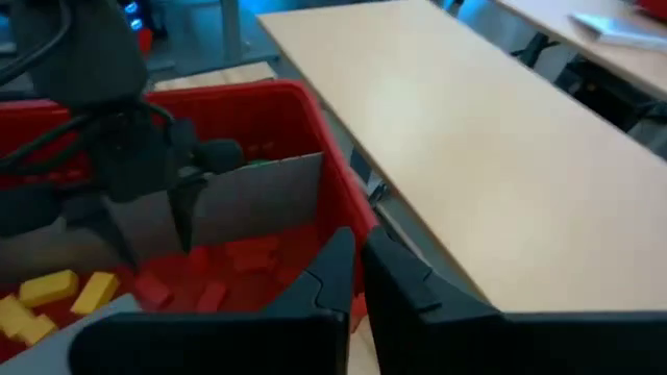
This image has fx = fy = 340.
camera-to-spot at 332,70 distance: 97 cm
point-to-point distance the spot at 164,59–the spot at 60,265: 252 cm
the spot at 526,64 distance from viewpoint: 180 cm
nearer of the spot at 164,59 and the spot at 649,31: the spot at 649,31
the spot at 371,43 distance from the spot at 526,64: 116 cm
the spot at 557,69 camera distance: 218 cm
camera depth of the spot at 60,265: 50 cm
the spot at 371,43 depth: 111 cm
